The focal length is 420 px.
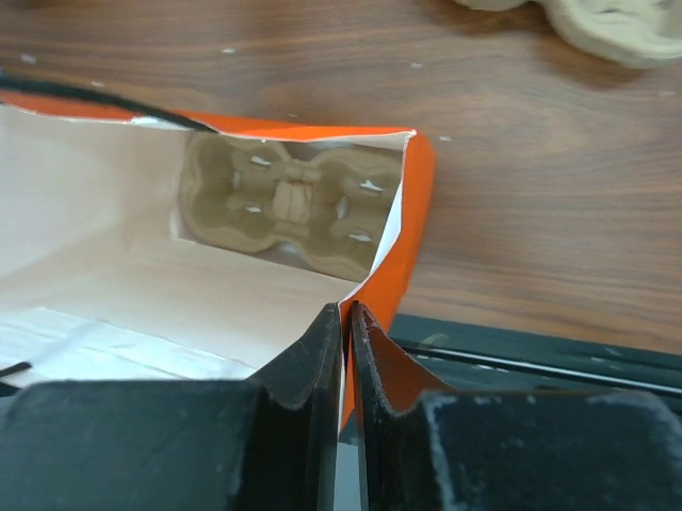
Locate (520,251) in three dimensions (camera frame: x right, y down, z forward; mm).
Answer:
(148, -9, 361)

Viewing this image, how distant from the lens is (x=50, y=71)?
0.433 metres

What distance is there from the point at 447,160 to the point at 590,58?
5.13 inches

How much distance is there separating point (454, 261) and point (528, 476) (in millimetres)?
356

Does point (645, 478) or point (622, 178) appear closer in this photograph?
point (645, 478)

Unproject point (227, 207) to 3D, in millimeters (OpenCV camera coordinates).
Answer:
(-110, -50, 379)

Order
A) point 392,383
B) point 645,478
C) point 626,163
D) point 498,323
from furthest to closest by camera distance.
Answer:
1. point 498,323
2. point 626,163
3. point 392,383
4. point 645,478

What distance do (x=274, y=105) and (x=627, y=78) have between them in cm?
29.0

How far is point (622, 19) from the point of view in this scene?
0.256 meters

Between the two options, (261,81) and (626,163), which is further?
(261,81)

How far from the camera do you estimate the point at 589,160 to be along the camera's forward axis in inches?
13.14

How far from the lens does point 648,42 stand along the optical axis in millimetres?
253

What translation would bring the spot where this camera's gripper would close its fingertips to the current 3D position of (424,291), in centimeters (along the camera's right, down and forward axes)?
(7.1, 0.9, 23.9)

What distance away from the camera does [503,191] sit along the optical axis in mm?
354

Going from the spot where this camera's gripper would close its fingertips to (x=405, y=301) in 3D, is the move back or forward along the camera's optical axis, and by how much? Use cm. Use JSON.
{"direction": "forward", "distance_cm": 24.5}

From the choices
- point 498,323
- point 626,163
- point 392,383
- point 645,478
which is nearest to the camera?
point 645,478

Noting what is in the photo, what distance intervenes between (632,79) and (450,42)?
14.2cm

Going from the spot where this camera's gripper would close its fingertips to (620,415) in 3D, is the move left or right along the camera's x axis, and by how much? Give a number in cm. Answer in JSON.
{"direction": "right", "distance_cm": 2.3}

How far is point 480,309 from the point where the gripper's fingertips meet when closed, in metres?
0.261

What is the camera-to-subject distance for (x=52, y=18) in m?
0.419

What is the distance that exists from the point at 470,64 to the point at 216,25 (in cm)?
23.2

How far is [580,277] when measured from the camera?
1.162ft

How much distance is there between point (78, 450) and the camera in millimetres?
31

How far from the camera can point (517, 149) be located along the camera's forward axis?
345 mm

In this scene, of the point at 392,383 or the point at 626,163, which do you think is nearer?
the point at 392,383

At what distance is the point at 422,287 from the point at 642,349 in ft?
0.633

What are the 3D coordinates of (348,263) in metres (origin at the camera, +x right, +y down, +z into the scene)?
(0.000, 0.001, 0.373)
